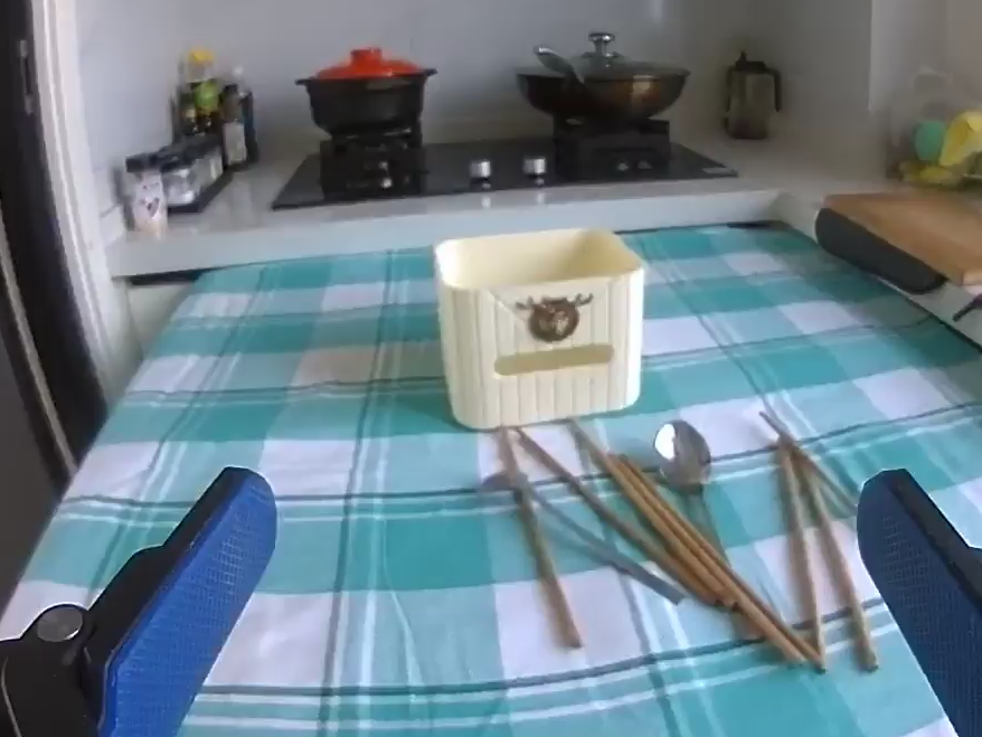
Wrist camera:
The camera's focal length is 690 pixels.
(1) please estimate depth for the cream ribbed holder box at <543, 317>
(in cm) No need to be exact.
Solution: 53
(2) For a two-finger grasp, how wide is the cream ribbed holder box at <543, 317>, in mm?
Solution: 160
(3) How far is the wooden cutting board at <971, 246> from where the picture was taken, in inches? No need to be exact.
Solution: 29
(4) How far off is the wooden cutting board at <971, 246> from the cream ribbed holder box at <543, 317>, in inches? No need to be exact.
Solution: 22
